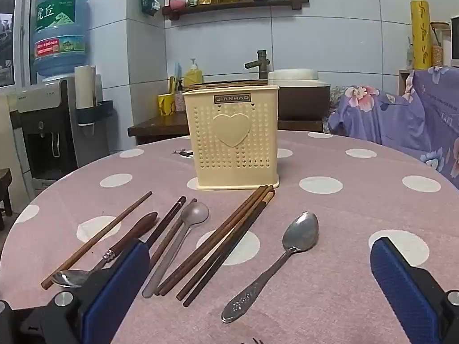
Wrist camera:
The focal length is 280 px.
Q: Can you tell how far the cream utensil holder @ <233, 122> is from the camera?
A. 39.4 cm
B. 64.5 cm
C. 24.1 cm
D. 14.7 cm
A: A
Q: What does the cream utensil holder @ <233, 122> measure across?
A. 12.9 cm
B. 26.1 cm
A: A
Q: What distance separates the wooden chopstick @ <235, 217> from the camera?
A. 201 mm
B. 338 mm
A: B
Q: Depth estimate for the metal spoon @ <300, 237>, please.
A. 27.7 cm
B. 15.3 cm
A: A
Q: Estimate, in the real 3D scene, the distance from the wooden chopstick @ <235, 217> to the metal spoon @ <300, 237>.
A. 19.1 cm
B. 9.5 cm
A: B
